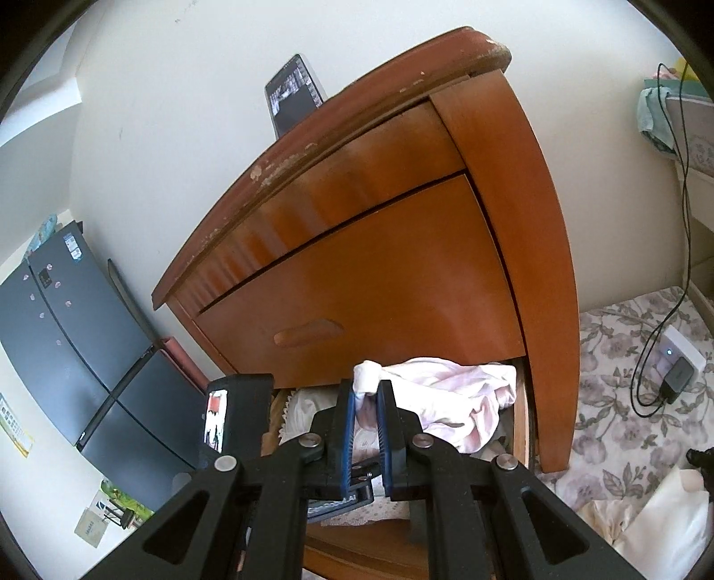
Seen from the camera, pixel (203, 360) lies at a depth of 1410 mm.
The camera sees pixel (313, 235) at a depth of 196 mm.
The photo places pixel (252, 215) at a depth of 202 mm.
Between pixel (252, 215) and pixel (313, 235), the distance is 59 mm.
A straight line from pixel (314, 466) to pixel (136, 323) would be 1751 mm long.
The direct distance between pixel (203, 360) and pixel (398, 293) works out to 1574 mm.
